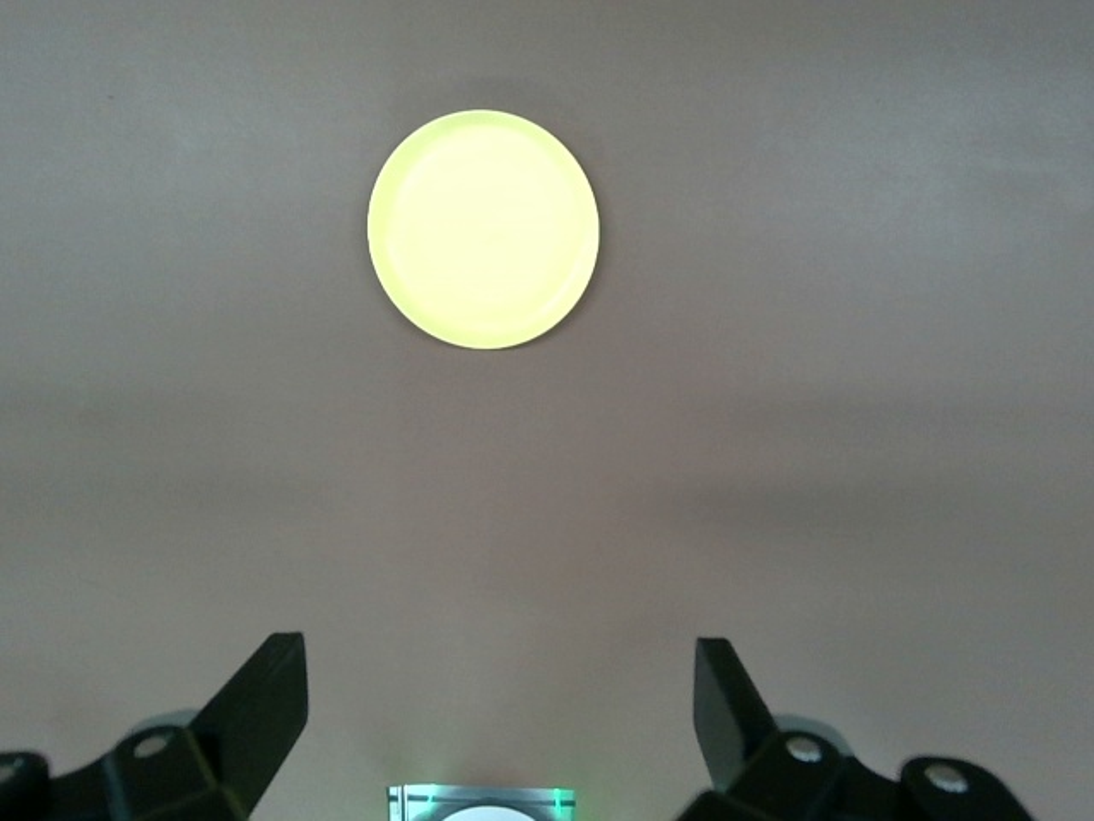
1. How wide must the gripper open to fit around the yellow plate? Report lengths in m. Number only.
0.186
